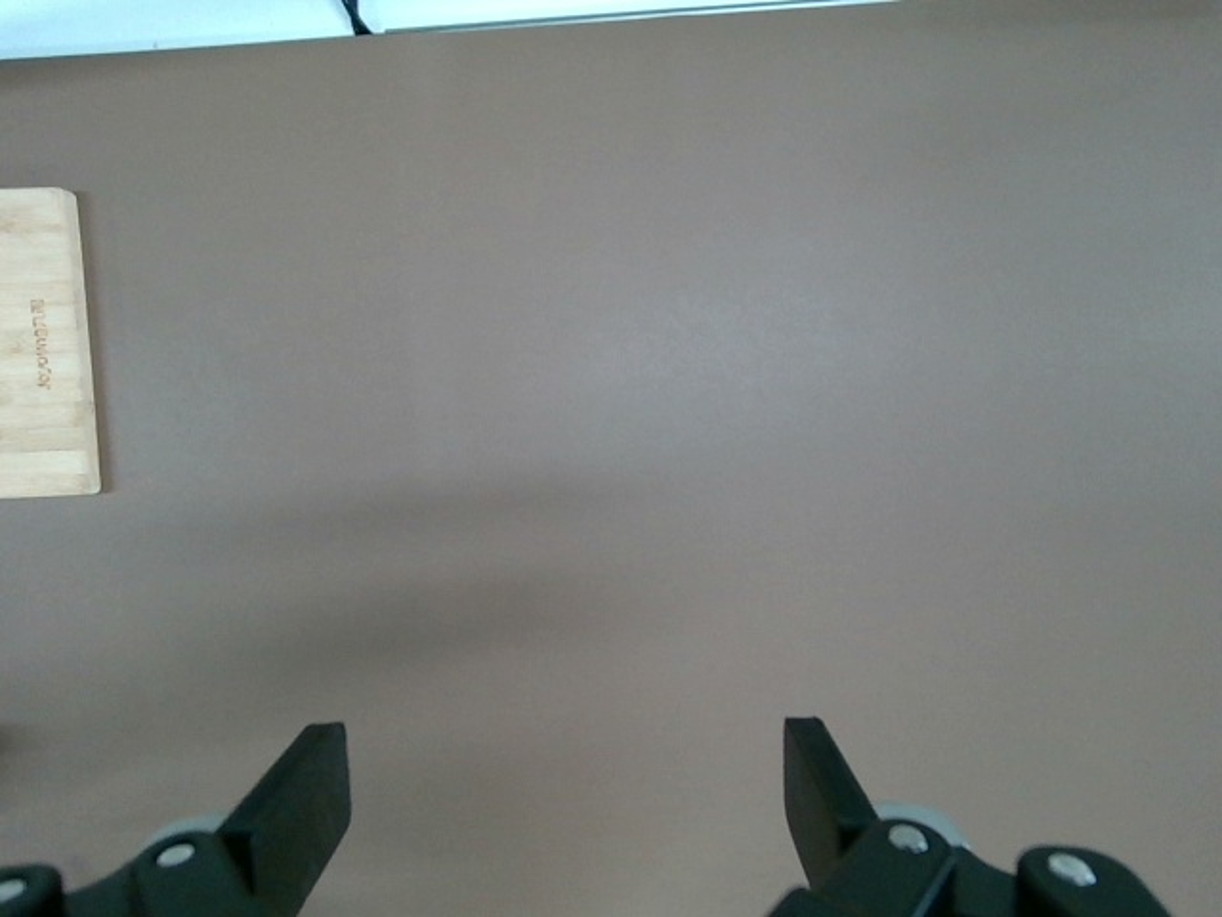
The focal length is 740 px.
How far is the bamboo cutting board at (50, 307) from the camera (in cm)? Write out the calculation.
True size: about 24.1 cm
Opposite edges: (50, 190), (50, 495)
Size in the image = 495 - 190 = 305 px
Depth = focal length * true size / size in the image = 740 * 24.1 / 305 = 58.5 cm
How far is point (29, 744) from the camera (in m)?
0.612
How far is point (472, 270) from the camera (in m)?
0.590
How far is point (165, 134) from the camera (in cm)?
58.1
